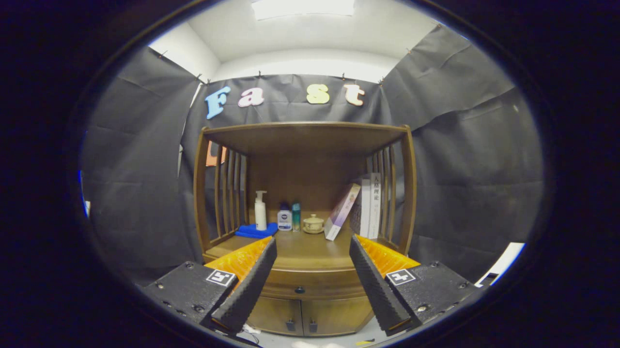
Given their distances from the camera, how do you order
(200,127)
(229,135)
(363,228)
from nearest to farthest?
(229,135)
(363,228)
(200,127)

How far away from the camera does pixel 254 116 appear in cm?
103.1

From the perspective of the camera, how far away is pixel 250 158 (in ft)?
2.233

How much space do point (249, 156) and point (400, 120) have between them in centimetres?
111.8

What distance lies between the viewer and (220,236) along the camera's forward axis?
407 mm

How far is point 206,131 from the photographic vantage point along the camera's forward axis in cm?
33.0

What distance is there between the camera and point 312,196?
670 mm

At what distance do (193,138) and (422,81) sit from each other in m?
1.801

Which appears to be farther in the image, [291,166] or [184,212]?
[184,212]

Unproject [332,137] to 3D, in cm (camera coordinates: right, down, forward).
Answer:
(4.9, -12.5, 42.3)

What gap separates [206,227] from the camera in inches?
13.41

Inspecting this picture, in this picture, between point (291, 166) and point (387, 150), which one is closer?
point (387, 150)

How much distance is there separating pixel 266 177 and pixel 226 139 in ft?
1.012

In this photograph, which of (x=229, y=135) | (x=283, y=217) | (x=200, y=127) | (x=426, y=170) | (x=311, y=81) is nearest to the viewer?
(x=229, y=135)

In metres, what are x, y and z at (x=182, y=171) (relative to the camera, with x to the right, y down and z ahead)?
(-1.040, -0.036, 0.892)

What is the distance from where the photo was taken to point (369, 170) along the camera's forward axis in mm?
641

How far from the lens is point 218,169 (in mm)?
430

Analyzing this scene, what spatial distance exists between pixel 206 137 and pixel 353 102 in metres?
1.175

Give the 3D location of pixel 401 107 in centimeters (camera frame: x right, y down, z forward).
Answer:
(69.3, -62.6, 98.5)

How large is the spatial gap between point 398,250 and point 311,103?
120.0cm

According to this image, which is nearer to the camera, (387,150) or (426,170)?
(387,150)

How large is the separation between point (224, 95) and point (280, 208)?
1199 mm

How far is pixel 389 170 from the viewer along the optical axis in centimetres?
47.6
